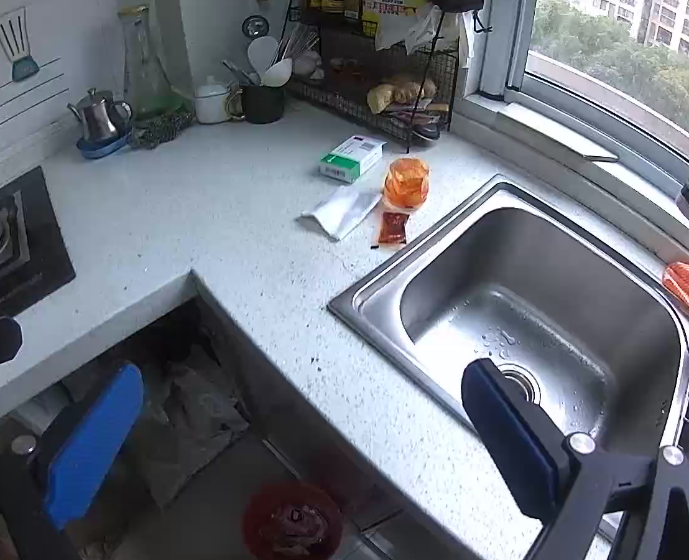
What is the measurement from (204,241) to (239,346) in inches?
5.23

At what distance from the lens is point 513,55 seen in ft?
1.88

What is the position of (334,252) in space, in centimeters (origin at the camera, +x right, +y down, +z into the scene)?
(-1.1, -3.1, 42.3)

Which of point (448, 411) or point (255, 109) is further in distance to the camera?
point (255, 109)

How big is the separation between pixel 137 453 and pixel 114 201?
2.090 feet

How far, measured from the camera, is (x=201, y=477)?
89.7 cm

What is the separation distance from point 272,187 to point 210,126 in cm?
23.0

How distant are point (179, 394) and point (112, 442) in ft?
2.60

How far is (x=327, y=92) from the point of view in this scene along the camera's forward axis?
0.68 m

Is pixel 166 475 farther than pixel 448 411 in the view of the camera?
Yes

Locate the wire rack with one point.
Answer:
(375,89)

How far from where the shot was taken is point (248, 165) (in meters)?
0.53

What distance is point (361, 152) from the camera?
52.4cm

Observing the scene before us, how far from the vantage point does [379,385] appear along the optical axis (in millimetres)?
328

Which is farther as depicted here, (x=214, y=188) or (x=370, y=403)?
(x=214, y=188)

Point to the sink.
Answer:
[518, 319]

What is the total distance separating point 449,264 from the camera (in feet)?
1.50

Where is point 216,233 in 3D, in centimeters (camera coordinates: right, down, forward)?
(-15.2, -5.5, 43.1)

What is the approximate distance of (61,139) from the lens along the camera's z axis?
0.58 metres
